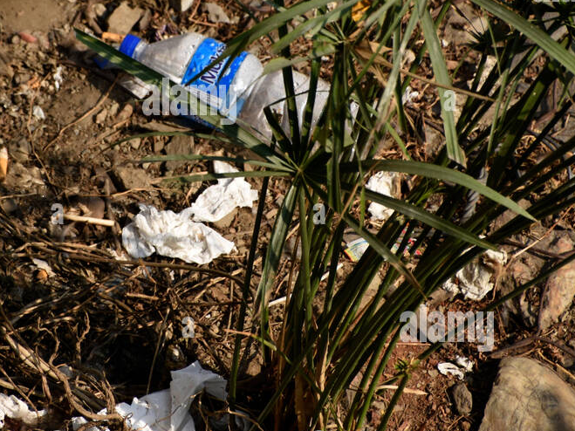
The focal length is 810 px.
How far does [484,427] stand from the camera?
92.4 inches

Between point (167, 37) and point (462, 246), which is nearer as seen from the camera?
point (462, 246)

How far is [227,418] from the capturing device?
2.06m

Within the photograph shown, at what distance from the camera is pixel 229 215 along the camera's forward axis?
8.56 feet

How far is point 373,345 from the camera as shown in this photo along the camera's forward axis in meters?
1.75

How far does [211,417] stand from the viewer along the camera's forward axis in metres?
2.06

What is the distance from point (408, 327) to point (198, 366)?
67 cm

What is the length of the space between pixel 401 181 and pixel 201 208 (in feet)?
2.15

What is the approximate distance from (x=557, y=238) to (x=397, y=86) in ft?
5.43

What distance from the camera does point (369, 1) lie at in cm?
213

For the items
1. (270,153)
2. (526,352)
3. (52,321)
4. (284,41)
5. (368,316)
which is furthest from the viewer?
(526,352)

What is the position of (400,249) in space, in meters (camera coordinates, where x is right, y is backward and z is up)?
(0.20, -1.53, -0.06)

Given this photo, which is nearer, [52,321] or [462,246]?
[462,246]

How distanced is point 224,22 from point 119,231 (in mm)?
901

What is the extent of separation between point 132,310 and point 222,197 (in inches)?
20.0

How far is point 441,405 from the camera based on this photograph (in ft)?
7.92

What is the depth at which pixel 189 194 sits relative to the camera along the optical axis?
261cm

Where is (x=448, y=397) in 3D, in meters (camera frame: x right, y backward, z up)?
(0.45, -2.43, -0.51)

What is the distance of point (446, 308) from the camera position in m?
2.57

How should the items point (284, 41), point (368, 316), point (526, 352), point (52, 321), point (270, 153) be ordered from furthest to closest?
point (526, 352) > point (52, 321) > point (368, 316) > point (270, 153) > point (284, 41)

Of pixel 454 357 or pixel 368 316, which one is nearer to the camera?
pixel 368 316

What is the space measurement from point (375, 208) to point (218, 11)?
0.93m

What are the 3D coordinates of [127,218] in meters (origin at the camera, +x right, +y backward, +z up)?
(-0.50, -2.55, -0.01)
